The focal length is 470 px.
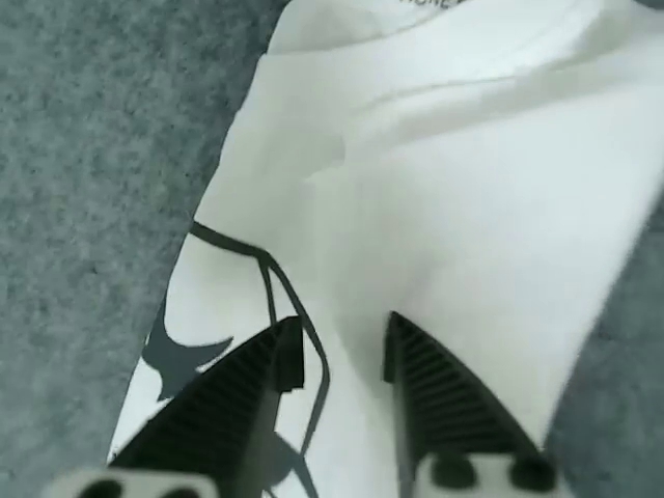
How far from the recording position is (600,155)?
13.5 centimetres

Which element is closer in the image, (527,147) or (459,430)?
(459,430)

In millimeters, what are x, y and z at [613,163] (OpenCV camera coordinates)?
(82, -25, 136)

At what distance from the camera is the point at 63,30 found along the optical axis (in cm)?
17.3

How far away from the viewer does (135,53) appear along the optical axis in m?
0.168

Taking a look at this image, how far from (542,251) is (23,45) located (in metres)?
0.199

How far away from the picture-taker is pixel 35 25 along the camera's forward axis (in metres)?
0.175

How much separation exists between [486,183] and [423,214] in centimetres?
2.0

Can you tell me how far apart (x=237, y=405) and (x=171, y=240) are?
93 mm

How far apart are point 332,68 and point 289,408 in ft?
0.362

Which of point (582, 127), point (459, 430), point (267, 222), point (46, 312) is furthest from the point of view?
point (46, 312)

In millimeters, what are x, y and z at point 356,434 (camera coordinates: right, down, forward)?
(8, 60, 152)

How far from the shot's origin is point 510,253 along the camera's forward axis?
0.138 metres

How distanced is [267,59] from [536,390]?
0.137 meters

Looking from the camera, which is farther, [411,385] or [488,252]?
[488,252]

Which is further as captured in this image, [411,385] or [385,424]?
[385,424]

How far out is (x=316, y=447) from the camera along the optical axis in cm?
15.6

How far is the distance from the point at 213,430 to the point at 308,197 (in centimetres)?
7.9

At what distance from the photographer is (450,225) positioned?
0.139 metres

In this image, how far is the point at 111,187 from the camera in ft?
0.578

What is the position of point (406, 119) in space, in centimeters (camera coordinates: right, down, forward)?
(2.2, -3.8, 13.8)

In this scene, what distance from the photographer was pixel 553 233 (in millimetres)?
139

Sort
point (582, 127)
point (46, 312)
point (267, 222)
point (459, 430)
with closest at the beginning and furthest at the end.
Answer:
point (459, 430)
point (582, 127)
point (267, 222)
point (46, 312)
